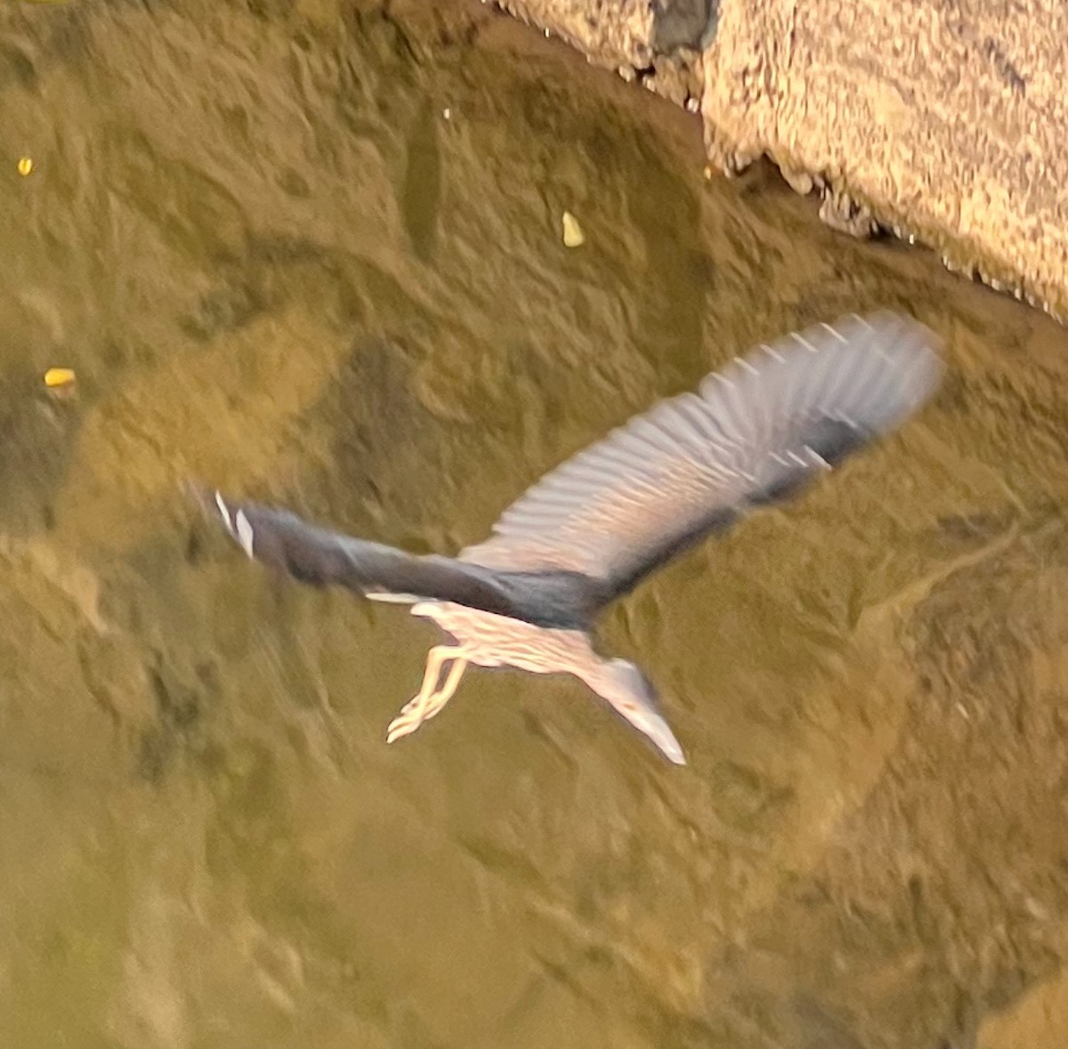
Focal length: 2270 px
the depth at the bird in flight? Report lengths in metres. Return JSON. -> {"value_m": 1.60}
